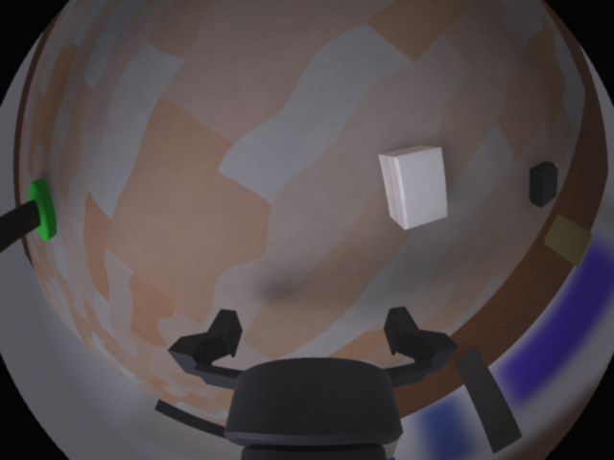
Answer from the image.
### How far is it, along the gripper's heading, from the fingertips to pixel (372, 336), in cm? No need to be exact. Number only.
3

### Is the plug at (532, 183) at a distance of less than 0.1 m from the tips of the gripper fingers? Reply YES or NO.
NO

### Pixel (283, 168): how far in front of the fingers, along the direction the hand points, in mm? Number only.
27

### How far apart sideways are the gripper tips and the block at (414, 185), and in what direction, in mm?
right: 50

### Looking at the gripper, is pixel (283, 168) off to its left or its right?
left

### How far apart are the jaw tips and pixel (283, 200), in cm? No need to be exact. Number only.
8

